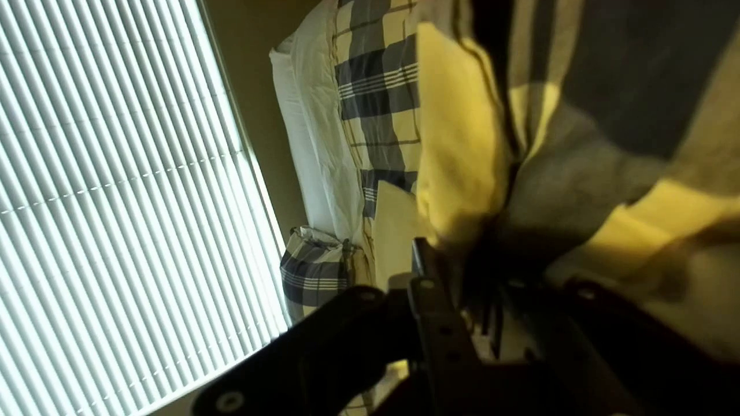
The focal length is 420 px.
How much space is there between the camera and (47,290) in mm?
1456

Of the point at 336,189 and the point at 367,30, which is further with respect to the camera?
the point at 336,189

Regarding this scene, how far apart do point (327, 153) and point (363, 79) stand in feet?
1.27

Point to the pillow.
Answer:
[613, 116]

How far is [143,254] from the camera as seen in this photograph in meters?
1.61

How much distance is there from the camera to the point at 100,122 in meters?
1.51

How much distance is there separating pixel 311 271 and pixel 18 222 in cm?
97.8

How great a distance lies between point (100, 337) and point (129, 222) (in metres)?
0.43

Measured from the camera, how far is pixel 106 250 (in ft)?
5.06

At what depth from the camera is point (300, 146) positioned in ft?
5.34

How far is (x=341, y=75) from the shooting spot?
3.945 ft

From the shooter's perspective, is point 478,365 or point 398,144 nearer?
point 478,365

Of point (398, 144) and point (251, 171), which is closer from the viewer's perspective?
point (398, 144)

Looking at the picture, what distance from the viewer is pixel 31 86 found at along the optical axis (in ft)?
4.61

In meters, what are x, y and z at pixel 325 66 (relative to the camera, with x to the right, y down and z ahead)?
(-0.140, -0.430, 1.262)

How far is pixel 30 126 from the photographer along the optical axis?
1411 millimetres

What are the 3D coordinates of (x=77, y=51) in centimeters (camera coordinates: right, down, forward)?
(-102.0, -55.1, 147.1)

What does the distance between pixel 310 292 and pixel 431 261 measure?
4.503 feet
